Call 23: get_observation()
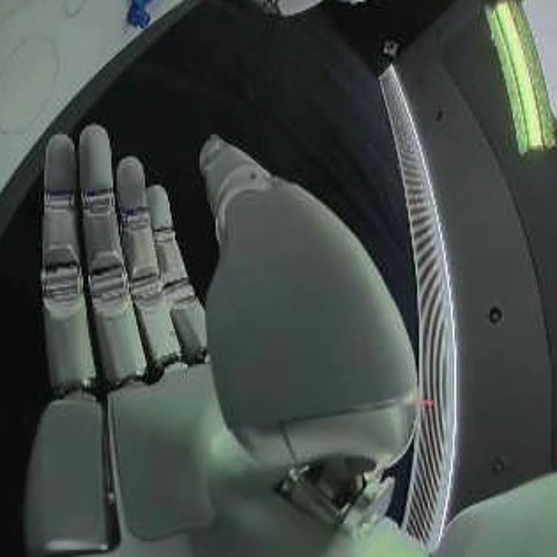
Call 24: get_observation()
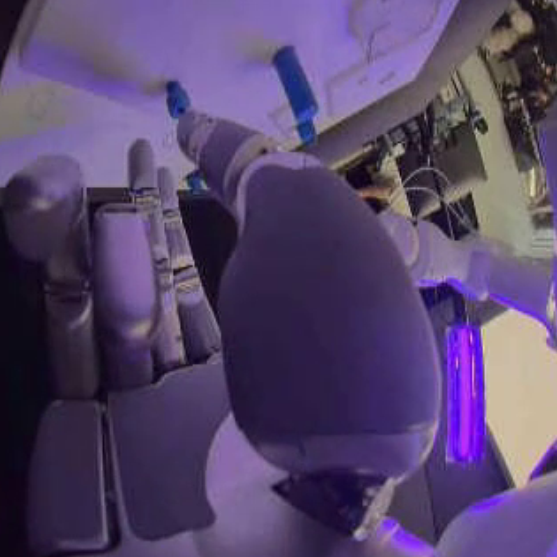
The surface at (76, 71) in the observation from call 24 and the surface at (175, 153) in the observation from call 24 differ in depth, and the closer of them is the surface at (76, 71) in the observation from call 24.
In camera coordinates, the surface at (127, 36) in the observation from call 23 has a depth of 16.5 cm.
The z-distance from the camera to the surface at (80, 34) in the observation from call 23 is 9.8 cm.
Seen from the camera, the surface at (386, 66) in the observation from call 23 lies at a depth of 262.6 cm.
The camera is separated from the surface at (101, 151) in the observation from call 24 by 13.7 cm.
